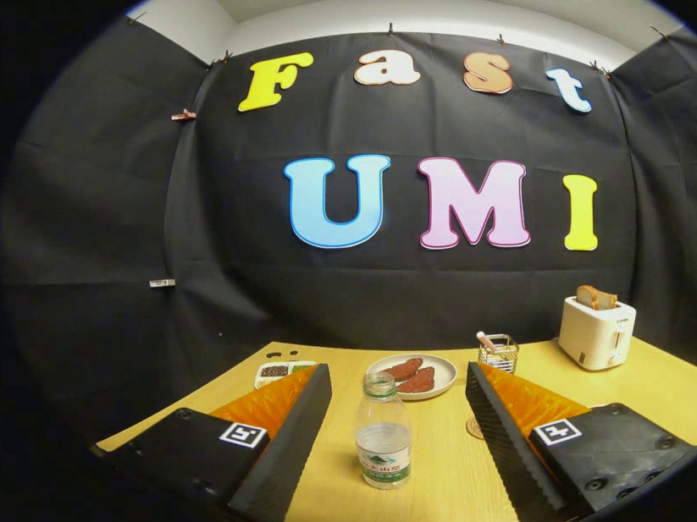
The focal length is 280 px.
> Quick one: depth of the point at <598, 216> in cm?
66.2
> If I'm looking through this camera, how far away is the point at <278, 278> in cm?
80.8
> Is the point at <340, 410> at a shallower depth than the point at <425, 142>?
yes
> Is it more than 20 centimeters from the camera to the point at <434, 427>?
yes
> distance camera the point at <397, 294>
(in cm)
75.9
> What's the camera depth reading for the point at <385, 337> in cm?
77.1
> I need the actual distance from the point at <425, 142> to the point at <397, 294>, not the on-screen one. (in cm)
52.4
